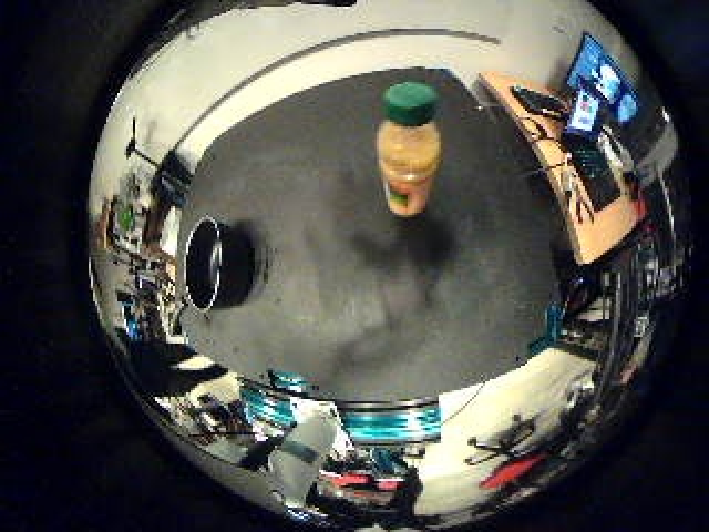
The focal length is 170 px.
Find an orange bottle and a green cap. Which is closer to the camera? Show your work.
Orange bottle: pixel (410, 149), depth ≈ 13.8 cm
Green cap: pixel (410, 100), depth ≈ 10.5 cm
Depths: 10.5 < 13.8
Answer: green cap
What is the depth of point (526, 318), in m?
0.21
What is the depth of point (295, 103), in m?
0.49
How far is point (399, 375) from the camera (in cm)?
20.5
